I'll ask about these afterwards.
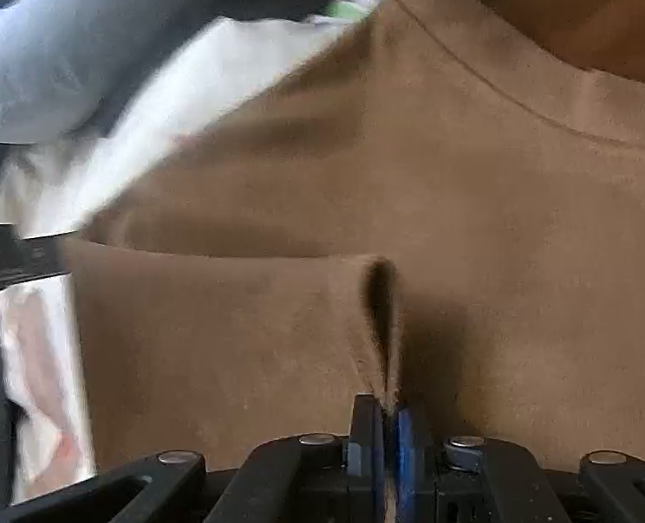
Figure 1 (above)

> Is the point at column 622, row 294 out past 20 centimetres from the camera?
nope
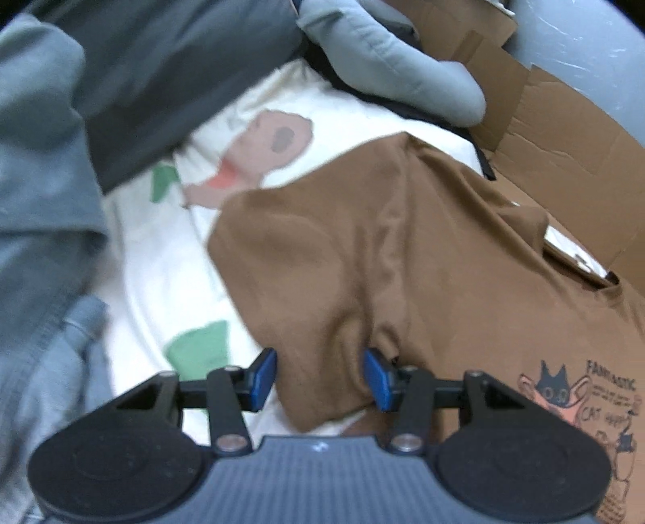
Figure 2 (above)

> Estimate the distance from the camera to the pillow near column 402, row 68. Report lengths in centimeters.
24 centimetres
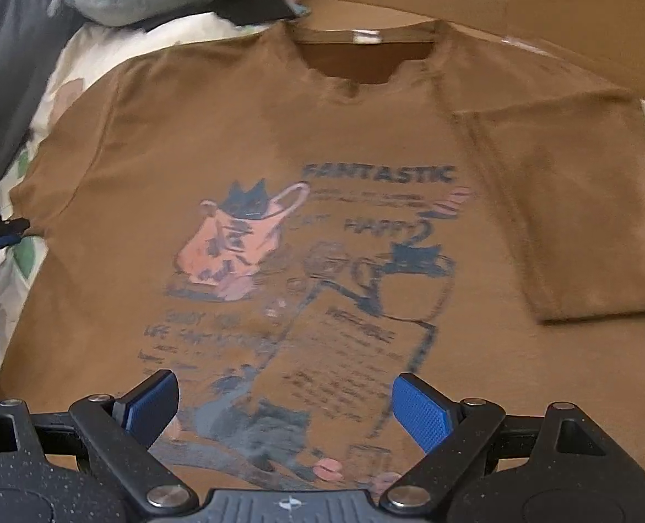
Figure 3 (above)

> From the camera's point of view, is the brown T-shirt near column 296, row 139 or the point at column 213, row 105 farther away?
the point at column 213, row 105
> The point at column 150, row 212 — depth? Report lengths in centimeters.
35 centimetres
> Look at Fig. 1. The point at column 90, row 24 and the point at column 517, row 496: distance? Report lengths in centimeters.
32 centimetres
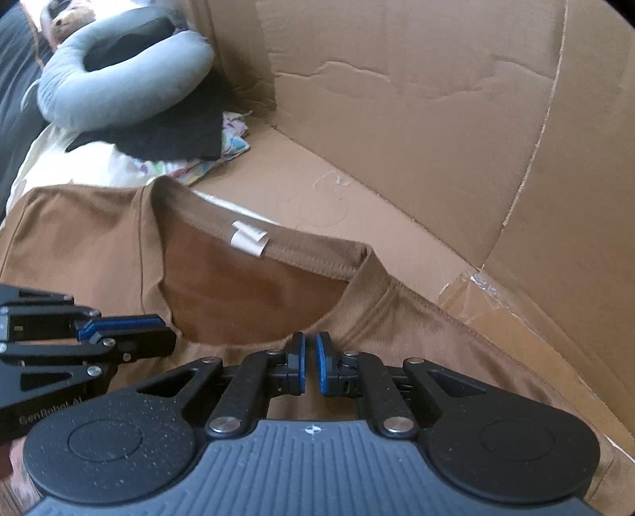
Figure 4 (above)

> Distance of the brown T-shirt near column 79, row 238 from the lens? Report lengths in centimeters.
21 centimetres
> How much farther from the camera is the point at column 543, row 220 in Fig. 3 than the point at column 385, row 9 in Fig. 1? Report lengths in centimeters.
4 centimetres
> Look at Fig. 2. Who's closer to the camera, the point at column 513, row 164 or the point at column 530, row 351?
the point at column 530, row 351
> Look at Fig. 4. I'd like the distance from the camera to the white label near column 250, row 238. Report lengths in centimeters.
20 centimetres
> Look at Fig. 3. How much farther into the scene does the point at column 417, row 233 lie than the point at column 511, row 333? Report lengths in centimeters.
5 centimetres
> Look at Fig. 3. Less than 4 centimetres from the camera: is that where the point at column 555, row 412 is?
nope
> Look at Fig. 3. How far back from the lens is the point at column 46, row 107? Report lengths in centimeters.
49 centimetres
